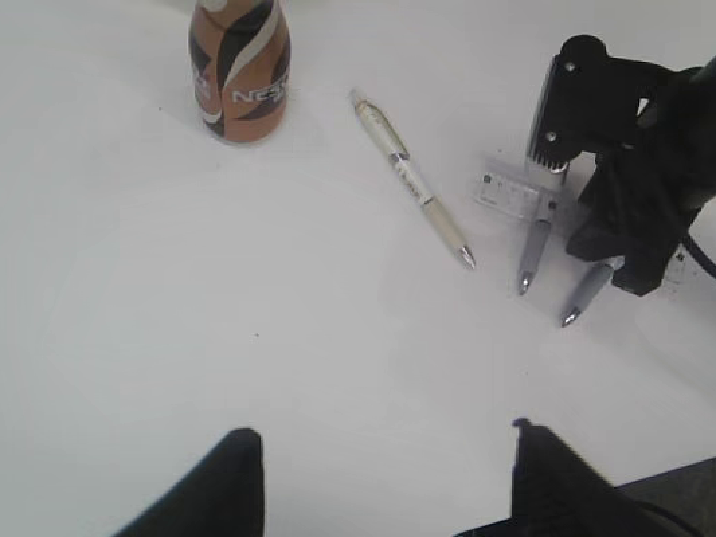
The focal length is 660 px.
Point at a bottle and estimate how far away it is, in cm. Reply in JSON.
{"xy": [238, 36], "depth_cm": 34.1}
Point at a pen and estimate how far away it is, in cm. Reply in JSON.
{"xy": [372, 120], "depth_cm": 45.6}
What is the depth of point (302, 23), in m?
0.471
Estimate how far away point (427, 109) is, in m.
0.474
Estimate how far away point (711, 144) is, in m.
0.306
